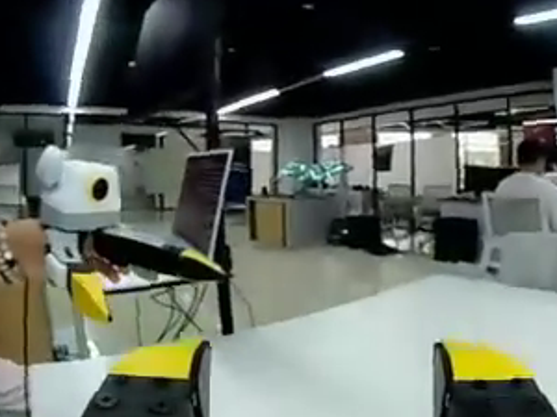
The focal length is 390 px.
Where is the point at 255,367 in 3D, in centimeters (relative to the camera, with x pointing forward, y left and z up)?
(66.7, 4.5, -28.7)

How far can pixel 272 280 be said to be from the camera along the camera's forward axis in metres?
4.122

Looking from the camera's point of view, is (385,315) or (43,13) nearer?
(385,315)

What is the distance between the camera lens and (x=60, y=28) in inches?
131.88

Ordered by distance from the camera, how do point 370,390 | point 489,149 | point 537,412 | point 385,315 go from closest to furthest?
point 537,412 → point 370,390 → point 385,315 → point 489,149

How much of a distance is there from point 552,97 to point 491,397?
20.017 feet

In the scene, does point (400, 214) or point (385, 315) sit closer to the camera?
point (385, 315)

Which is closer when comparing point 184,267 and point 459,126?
point 184,267

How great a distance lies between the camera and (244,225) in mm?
6050

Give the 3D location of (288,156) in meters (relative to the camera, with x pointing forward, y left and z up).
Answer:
(5.842, -0.151, 0.774)

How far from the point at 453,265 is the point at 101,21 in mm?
4827

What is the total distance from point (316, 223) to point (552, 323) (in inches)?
197.89

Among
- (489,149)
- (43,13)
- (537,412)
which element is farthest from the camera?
(489,149)

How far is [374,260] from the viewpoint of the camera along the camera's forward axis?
4.828m

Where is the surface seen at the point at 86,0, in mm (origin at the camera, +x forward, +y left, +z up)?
(2792, 1728, 1757)

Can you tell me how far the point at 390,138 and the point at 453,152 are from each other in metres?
0.947

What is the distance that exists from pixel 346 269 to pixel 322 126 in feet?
7.494

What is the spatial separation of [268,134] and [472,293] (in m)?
4.902

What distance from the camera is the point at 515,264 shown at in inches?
41.21

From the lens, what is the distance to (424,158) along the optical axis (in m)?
5.348

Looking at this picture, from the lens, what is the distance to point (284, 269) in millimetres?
4573

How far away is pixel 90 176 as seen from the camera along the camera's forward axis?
1.126 ft

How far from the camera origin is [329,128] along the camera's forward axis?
5.674 meters
